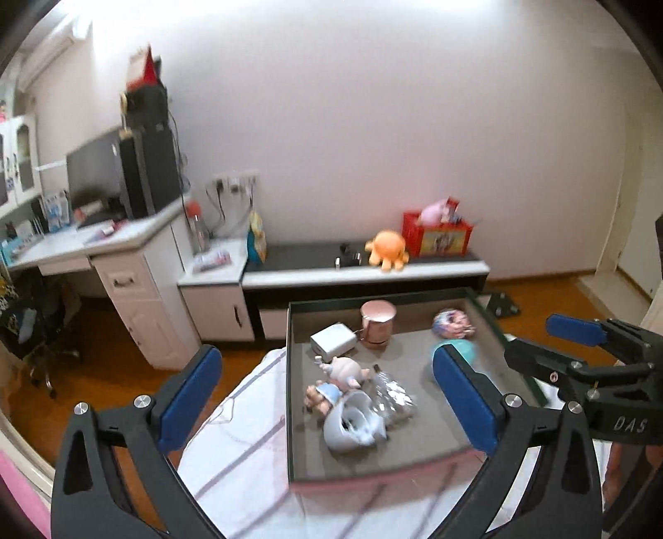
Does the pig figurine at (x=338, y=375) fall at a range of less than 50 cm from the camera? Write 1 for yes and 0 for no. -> 1
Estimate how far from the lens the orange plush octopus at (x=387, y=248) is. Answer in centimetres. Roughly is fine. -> Approx. 107 cm
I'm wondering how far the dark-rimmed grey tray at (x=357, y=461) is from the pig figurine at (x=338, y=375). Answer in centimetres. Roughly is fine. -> Approx. 10 cm
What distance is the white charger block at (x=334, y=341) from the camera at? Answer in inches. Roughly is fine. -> Approx. 13 in
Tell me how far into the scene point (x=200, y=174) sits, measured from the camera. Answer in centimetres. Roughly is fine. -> Approx. 110 cm
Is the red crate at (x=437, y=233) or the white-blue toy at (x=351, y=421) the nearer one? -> The white-blue toy
